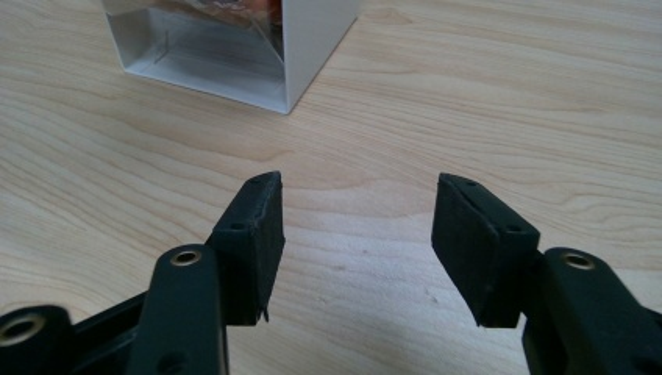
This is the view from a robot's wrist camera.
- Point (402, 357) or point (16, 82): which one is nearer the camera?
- point (402, 357)
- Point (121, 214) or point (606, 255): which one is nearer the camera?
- point (606, 255)
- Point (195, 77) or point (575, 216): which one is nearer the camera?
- point (575, 216)
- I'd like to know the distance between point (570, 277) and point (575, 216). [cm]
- 12 centimeters
